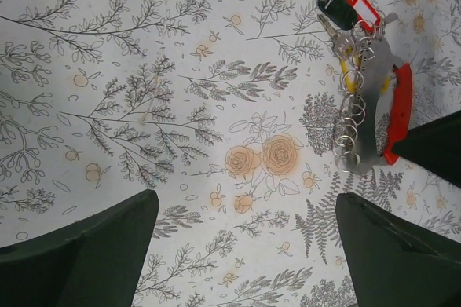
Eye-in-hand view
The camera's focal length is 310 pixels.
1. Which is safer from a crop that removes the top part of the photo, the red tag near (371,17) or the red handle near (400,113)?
the red handle
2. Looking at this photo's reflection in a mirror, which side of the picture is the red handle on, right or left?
left
